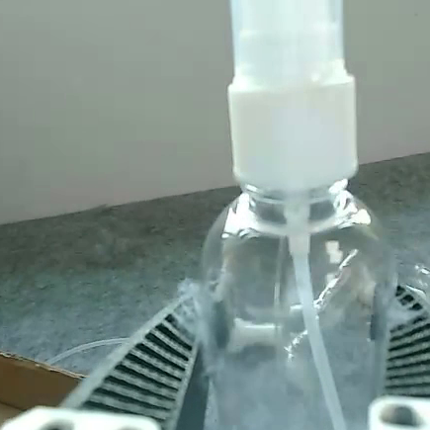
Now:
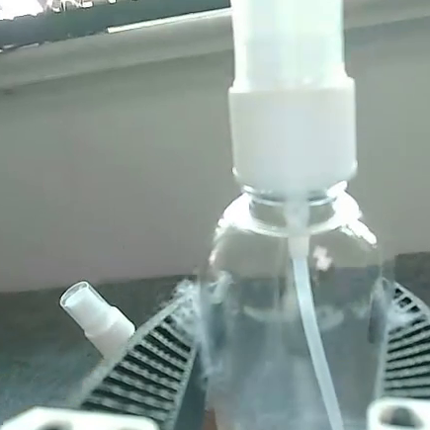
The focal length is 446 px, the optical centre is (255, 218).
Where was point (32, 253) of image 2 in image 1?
out of view
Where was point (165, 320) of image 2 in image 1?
on the gripper
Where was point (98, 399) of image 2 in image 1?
on the gripper
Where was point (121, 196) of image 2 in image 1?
out of view
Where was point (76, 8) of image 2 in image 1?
out of view
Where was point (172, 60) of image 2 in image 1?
out of view
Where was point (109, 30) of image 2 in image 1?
out of view
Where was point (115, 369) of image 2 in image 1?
on the gripper
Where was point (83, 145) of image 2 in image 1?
out of view
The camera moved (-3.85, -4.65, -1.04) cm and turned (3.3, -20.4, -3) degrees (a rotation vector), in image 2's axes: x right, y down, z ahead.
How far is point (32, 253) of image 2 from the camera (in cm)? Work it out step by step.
In image 1: out of view, so can't triangulate
Depth: about 49.8 cm
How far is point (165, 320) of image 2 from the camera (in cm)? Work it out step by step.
In image 1: it moves with the camera, so can't triangulate
Depth: about 10.6 cm
